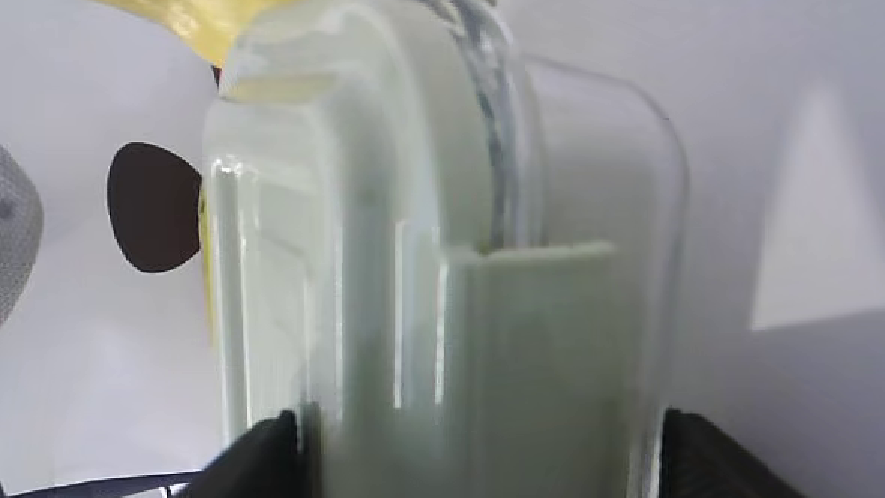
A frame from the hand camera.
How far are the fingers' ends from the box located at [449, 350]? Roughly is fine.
About 4 centimetres straight-line.
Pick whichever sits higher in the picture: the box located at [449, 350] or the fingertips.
The box located at [449, 350] is higher in the picture.
